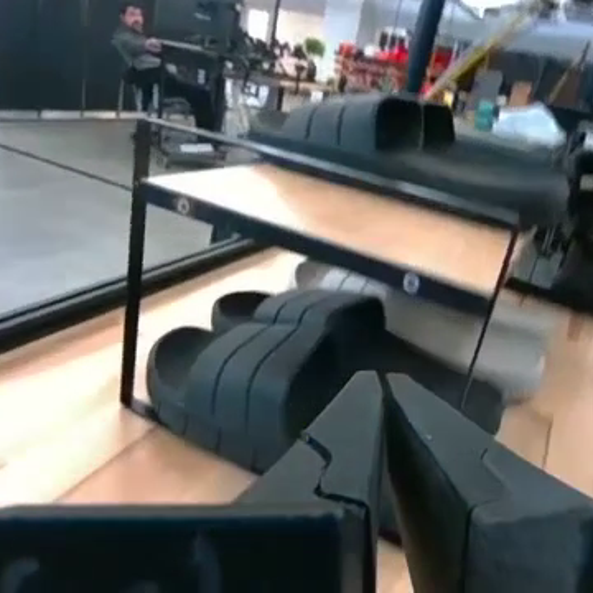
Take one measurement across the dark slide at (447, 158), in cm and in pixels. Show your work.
Real size ≈ 20.1 cm
Opposite edges: (299, 107), (565, 200)
Apparent size = √((565 − 299)² + (200 − 107)²) = 282 px
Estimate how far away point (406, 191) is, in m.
0.360
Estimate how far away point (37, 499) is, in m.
0.284
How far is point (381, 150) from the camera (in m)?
0.376
